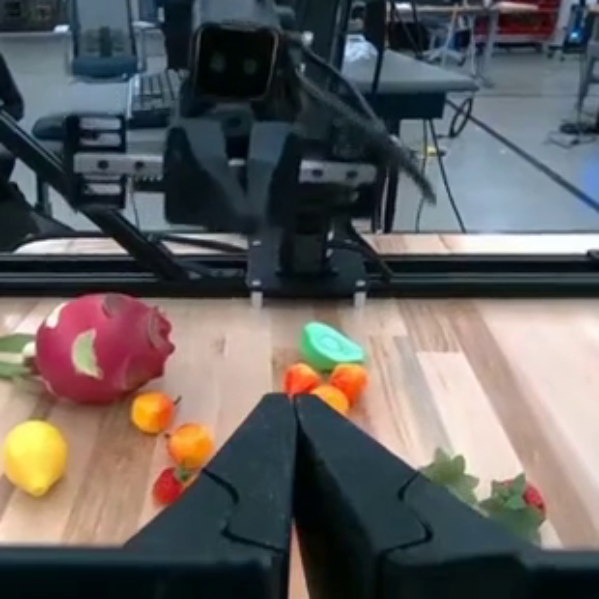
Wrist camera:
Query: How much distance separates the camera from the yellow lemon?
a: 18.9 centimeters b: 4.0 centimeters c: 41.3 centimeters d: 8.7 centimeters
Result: c
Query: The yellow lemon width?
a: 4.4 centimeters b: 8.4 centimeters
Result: a
